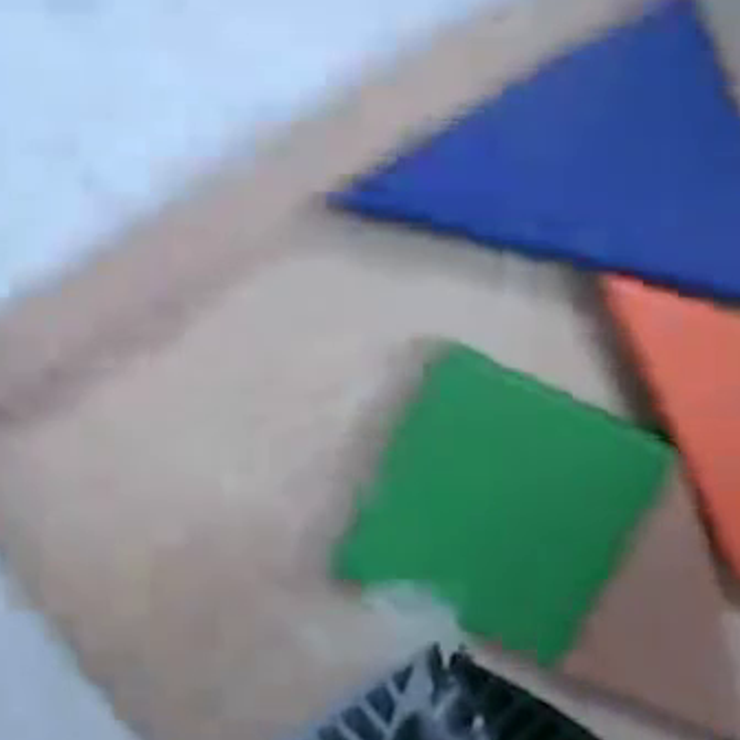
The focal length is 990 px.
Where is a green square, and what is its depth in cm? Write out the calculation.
Pixel: (503, 498)
Opposite edges: (381, 452), (620, 561)
Apparent span = √((620 − 381)² + (561 − 452)²) = 263 px
True span ≈ 3.6 cm
Distance = focal length × true span / apparent span = 990 × 3.6 / 263 = 13.6 cm
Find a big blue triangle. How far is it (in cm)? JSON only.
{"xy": [613, 166], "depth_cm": 12.2}
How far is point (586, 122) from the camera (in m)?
0.121
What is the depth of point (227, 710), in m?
0.147
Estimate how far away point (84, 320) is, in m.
0.133
